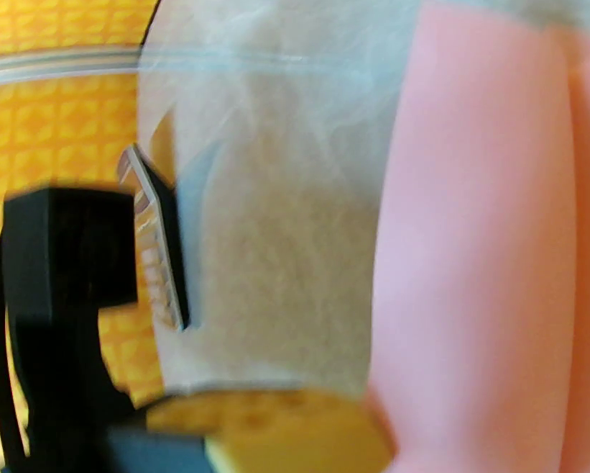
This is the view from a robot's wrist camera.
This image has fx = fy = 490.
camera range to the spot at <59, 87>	68 centimetres
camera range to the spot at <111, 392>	15 centimetres
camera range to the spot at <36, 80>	66 centimetres
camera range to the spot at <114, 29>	64 centimetres
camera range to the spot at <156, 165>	53 centimetres
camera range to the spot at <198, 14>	36 centimetres
